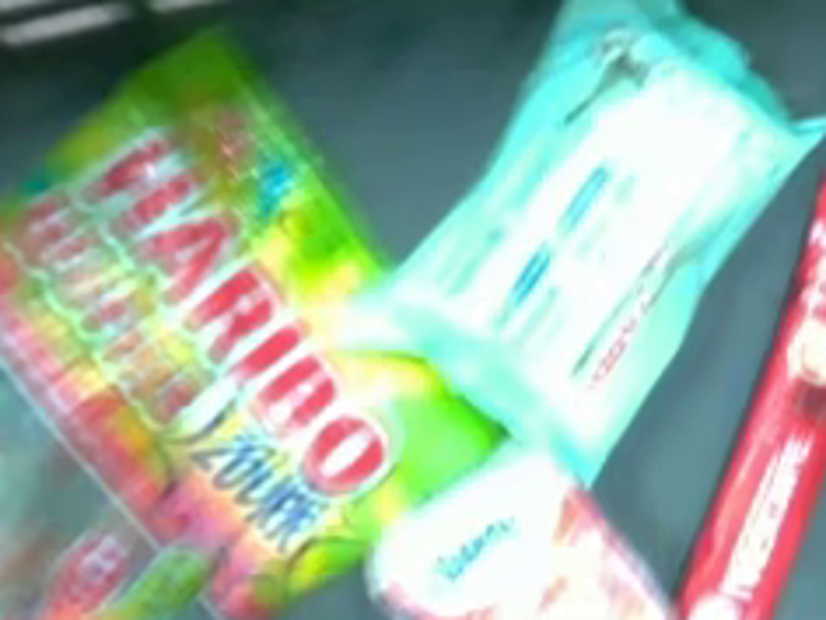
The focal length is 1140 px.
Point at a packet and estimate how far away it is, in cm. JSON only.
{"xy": [544, 288], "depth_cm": 29.6}
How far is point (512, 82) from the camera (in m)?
0.315
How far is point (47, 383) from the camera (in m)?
0.273
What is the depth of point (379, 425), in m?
0.302
